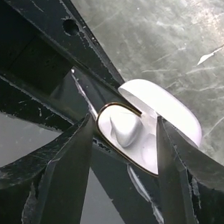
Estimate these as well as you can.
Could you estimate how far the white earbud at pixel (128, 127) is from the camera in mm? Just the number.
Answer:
151
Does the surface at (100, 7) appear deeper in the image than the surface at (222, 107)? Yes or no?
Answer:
Yes.
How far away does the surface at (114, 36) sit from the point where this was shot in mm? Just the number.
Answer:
435
